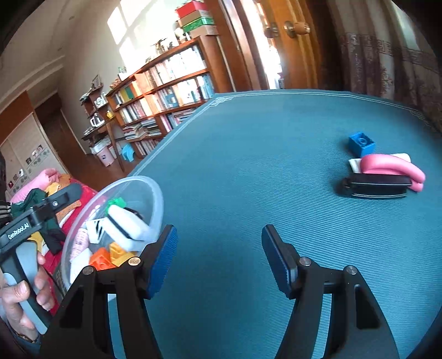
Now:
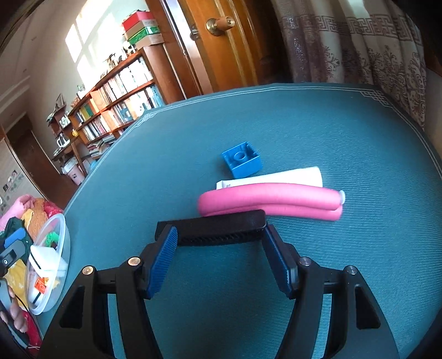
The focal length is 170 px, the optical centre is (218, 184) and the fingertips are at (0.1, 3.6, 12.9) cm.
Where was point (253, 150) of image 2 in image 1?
[369, 138]
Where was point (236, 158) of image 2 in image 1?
[360, 141]
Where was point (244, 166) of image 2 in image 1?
[368, 148]
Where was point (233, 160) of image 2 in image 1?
[359, 142]
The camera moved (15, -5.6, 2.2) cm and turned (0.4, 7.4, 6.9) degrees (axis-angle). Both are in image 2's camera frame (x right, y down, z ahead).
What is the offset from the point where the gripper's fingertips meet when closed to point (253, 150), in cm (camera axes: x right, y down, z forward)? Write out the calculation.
Match in image 1: (369, 138)
Lens distortion: too large to triangulate
Depth by eye ~ 16.9 cm
Right of the camera = (x - centre x) * depth / focal length = (253 - 218) * 16.9 / 170 = 3.5 cm
Down from the camera = (y - centre y) * depth / focal length = (150 - 184) * 16.9 / 170 = -3.4 cm
From the fingertips = (right, down, depth) - fingertips = (3.5, -3.4, 16.9) - (0.1, 3.6, 12.9) = (3.4, -7.0, 4.0) cm
Would the fingertips close on that exact spot? no
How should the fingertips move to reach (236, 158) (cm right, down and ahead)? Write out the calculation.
Match in image 1: (360, 141)
Lens distortion: too large to triangulate
Depth by eye ~ 17.5 cm
Right of the camera = (x - centre x) * depth / focal length = (236 - 218) * 17.5 / 170 = 1.9 cm
Down from the camera = (y - centre y) * depth / focal length = (158 - 184) * 17.5 / 170 = -2.7 cm
From the fingertips = (right, down, depth) - fingertips = (1.9, -2.7, 17.5) - (0.1, 3.6, 12.9) = (1.8, -6.3, 4.6) cm
Would the fingertips close on that exact spot? no
